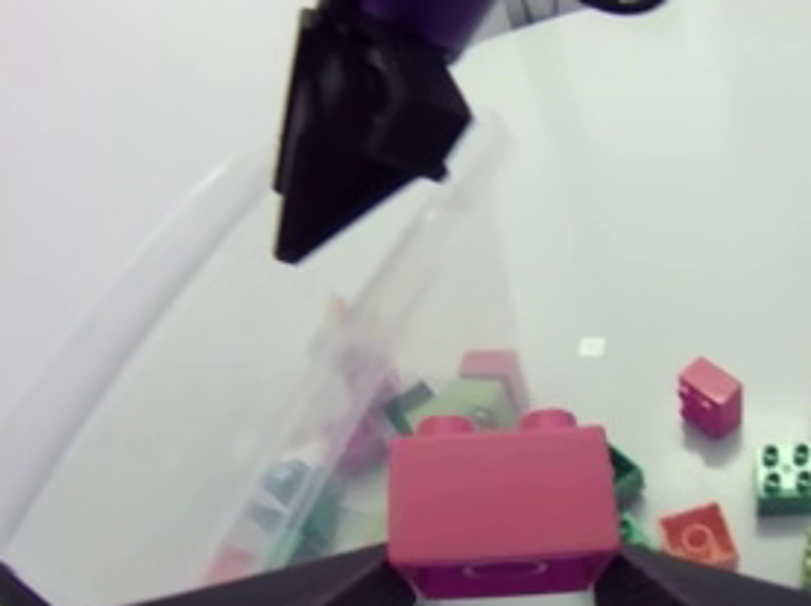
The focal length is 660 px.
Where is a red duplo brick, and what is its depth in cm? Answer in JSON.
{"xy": [505, 499], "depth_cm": 9.9}
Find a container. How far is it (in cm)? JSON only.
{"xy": [223, 311], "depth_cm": 36.1}
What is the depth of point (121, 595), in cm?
29.4
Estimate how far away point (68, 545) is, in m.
0.269
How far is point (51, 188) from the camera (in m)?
0.499
